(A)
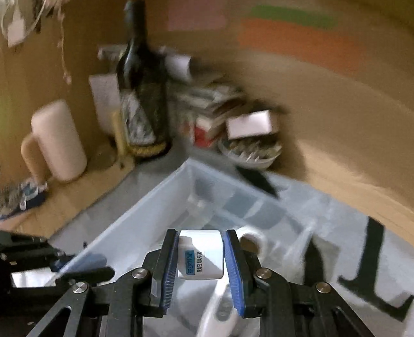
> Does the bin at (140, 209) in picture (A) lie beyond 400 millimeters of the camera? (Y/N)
N.
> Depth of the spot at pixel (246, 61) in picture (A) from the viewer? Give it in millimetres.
Approx. 324 millimeters.
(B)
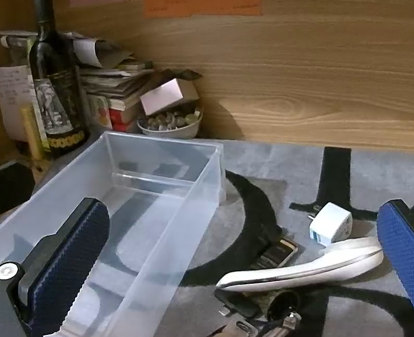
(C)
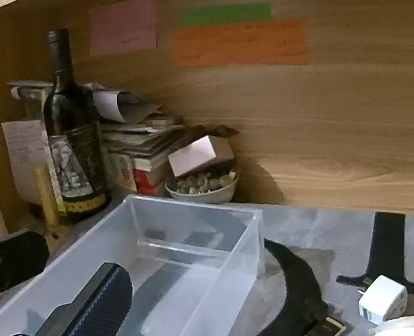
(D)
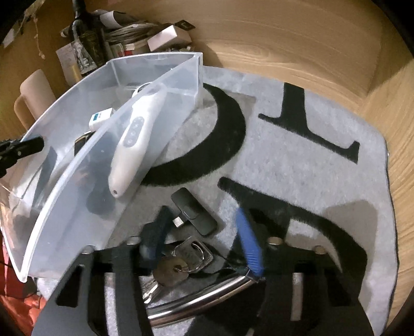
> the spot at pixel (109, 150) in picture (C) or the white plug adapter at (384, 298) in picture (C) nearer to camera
The white plug adapter at (384, 298) in picture (C).
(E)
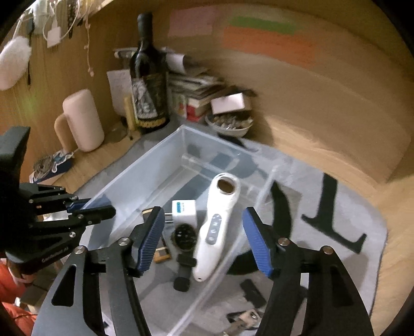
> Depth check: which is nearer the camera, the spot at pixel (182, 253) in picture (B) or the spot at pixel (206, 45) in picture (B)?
The spot at pixel (182, 253) in picture (B).
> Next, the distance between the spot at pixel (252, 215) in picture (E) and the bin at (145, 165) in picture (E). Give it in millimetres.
Approx. 162 millimeters.
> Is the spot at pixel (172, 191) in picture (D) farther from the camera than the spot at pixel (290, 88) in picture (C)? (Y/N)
N.
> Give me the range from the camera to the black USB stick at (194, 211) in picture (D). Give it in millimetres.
Approx. 123 millimeters.
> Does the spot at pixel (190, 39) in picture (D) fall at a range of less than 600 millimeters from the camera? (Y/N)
Y.
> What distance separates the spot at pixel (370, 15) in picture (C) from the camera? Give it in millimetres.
Approx. 401 millimeters.
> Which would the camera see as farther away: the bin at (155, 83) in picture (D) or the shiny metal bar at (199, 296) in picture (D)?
The bin.
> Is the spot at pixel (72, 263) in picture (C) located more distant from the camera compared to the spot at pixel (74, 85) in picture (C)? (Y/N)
N.
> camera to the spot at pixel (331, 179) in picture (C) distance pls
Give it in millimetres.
Approx. 507 millimeters.
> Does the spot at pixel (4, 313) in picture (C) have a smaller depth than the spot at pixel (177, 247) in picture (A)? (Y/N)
N.
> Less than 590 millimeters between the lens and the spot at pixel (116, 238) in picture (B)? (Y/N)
Y.
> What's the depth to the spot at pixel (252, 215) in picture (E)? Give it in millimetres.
Approx. 103 millimeters.
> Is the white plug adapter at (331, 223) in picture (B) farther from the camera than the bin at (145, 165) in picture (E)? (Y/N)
Y.
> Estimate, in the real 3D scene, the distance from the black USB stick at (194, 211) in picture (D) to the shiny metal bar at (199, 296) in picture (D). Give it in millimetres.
Approx. 66 millimeters.
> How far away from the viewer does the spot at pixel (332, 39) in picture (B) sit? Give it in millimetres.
Approx. 426 millimeters.
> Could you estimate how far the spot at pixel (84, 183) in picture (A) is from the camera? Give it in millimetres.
Approx. 331 millimeters.
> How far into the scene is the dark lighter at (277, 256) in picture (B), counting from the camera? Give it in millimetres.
Approx. 301 millimeters.
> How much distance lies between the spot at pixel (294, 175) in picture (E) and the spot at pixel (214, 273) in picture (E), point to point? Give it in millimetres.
Approx. 237 millimeters.
